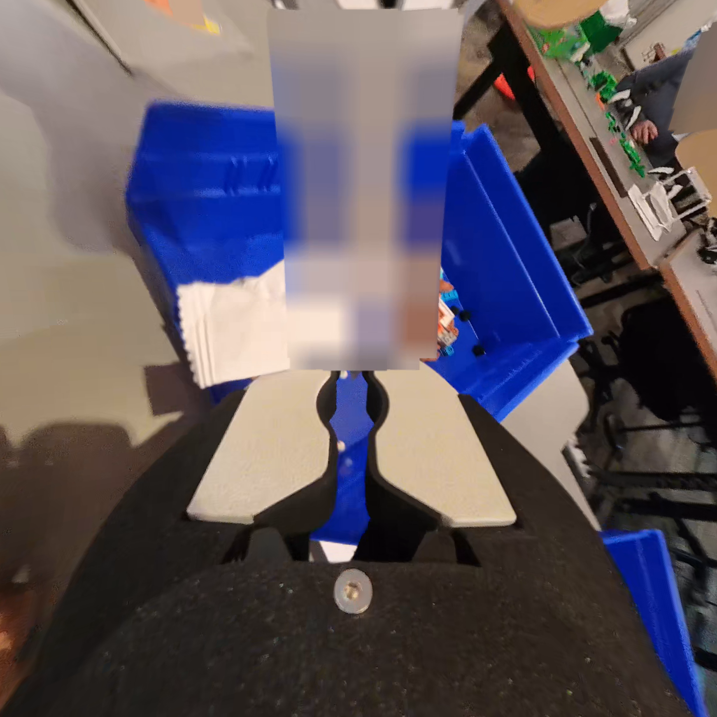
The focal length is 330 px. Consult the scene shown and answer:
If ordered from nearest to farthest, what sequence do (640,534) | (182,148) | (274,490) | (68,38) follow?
1. (274,490)
2. (182,148)
3. (68,38)
4. (640,534)

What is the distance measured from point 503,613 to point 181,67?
0.394 meters

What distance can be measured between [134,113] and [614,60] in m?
6.974

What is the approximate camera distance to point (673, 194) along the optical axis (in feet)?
4.912

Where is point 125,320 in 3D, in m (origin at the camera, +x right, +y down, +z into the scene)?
(-0.145, -0.023, 0.203)

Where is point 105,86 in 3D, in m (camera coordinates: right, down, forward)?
(-0.183, -0.196, 0.236)

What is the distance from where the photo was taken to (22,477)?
16.1 centimetres

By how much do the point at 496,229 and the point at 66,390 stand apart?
35.4 centimetres

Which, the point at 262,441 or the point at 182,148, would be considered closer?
the point at 262,441

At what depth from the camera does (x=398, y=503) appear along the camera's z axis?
0.069 meters

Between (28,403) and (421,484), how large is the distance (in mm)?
210

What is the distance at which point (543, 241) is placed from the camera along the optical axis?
30.0cm

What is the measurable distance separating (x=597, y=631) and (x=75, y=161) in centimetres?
32.1

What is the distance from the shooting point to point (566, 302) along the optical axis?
0.303 m

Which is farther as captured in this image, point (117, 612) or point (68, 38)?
point (68, 38)

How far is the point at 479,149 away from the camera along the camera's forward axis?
308 mm

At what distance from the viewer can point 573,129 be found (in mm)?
1203

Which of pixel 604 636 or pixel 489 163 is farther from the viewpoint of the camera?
pixel 489 163

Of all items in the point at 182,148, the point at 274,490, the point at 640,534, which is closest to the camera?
the point at 274,490

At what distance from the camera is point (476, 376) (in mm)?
297

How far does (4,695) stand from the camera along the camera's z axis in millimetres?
111

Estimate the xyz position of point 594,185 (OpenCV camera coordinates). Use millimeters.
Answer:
(907, -667, 1297)

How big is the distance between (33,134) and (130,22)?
134 millimetres
